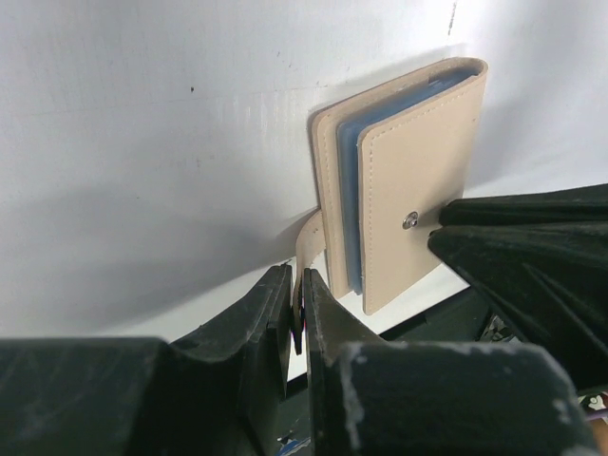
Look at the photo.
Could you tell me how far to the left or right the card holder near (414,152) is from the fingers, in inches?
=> 2 in to the right.
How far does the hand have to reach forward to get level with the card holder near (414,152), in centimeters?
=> Around 3 cm.
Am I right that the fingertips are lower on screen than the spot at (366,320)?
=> No.
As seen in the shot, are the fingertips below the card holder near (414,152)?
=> Yes.
